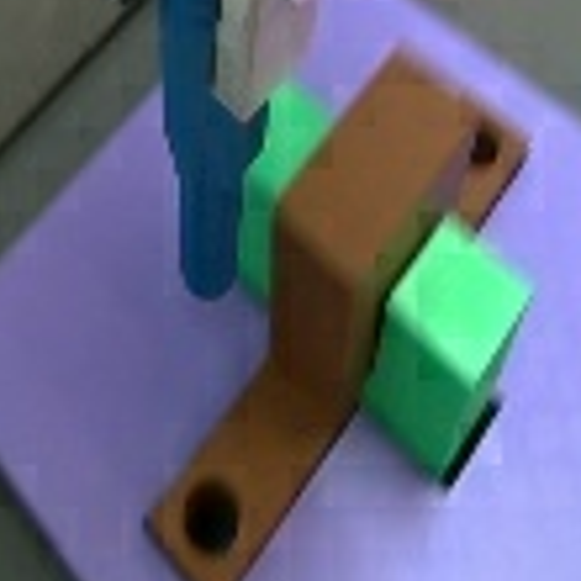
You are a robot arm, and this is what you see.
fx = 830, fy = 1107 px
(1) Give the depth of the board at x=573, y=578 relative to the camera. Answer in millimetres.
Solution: That's 282 millimetres.
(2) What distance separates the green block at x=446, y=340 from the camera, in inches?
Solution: Looks like 9.8 inches.
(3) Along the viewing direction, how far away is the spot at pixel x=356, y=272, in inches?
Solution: It's 9.0 inches away.
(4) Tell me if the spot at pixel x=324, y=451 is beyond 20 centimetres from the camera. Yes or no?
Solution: Yes
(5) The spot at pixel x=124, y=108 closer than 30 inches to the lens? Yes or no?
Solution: Yes
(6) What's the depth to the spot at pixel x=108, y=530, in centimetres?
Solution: Roughly 28.0 centimetres.
